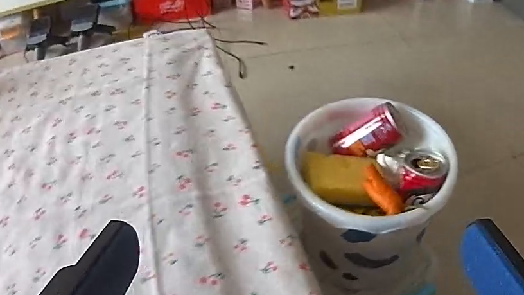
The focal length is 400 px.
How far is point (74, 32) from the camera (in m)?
1.125
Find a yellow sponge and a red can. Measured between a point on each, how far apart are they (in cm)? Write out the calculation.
Yellow sponge: at (332, 177), depth: about 41.4 cm
Red can: at (371, 134), depth: about 44.3 cm
Difference across the image: about 6.4 cm
Depth difference = 44.3 - 41.4 = 2.9 cm
Distance = sqrt(difference across the image^2 + depth difference^2) = sqrt(6.4^2 + 2.9^2) = 7.0 cm
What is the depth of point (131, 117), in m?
0.437
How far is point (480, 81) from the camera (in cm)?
108.1
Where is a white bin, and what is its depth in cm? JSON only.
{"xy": [361, 252], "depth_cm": 40.1}
